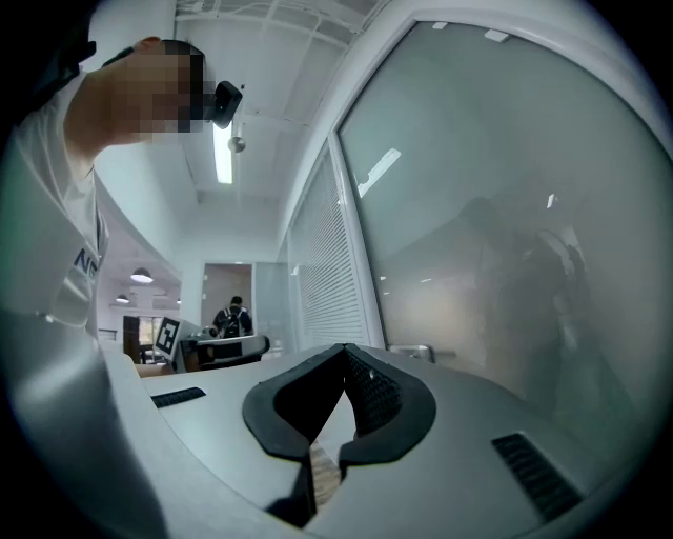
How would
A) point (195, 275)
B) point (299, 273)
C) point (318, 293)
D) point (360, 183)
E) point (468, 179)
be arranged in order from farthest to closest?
point (195, 275) > point (299, 273) > point (318, 293) > point (360, 183) > point (468, 179)

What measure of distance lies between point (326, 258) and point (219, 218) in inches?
112.13

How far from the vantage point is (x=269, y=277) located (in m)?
2.55

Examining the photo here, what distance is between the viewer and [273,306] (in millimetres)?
2407

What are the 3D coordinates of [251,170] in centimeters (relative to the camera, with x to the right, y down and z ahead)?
(-143.7, -156.1, 216.7)

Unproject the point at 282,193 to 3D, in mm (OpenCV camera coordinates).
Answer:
(-940, -1184, 2376)

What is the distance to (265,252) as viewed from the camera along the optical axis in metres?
2.68

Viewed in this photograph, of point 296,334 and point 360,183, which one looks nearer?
point 360,183

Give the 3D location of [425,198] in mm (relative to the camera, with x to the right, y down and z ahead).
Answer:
(231, -183, 382)

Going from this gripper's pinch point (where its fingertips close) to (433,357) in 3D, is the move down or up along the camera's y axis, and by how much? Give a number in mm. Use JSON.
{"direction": "down", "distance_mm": 180}

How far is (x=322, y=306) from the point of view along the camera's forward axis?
0.88 meters

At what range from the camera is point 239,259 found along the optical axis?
8.051ft

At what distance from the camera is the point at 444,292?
335 mm

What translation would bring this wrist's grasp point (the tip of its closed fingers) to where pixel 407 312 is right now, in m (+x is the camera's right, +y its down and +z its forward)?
(0.201, 0.080, 0.320)

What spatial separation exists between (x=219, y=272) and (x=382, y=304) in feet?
9.20

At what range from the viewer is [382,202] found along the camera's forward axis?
20.97 inches

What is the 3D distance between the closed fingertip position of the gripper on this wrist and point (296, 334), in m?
1.48

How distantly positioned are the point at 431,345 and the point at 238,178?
2.35m

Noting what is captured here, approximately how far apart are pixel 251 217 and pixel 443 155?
3.18 meters

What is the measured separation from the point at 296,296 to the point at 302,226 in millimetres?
620

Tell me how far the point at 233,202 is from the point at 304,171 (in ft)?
7.32

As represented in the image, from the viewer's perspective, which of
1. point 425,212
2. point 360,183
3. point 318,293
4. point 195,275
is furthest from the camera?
point 195,275

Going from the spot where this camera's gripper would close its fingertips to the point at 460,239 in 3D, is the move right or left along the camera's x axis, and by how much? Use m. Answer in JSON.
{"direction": "right", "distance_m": 0.276}

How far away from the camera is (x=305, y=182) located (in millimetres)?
1252

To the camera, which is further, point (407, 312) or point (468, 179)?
point (407, 312)

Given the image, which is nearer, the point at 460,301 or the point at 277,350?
the point at 460,301

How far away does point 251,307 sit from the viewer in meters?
2.27
